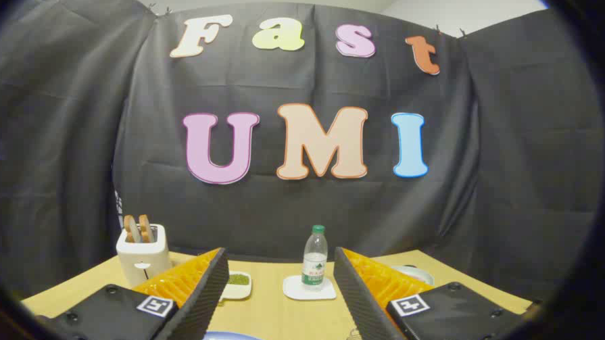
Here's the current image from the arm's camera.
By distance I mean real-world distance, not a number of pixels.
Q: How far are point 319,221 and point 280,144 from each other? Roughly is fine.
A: 34 cm
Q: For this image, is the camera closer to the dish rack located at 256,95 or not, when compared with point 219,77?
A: I don't see a dish rack.
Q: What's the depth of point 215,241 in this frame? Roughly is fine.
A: 75 cm
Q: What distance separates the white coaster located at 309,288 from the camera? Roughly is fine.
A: 52 cm
